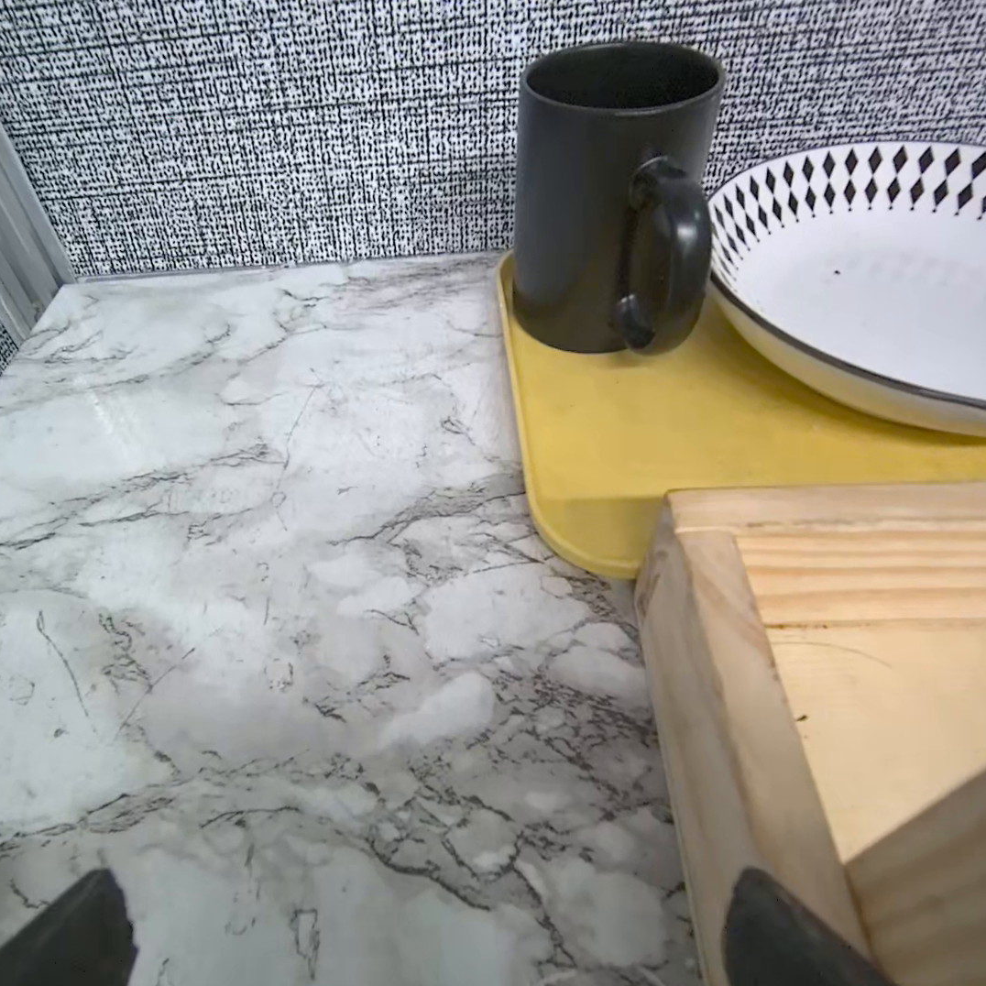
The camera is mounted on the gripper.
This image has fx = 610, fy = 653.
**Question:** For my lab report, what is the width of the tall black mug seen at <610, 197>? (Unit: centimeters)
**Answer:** Approximately 8.0 centimeters.

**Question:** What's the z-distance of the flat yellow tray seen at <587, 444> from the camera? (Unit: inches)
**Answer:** Approximately 9.9 inches.

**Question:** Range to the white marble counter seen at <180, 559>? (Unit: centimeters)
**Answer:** Approximately 23.9 centimeters.

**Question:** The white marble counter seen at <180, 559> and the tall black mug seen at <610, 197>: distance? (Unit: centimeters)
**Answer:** Approximately 21.4 centimeters.

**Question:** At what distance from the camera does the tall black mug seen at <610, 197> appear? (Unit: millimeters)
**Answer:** Approximately 239 millimeters.

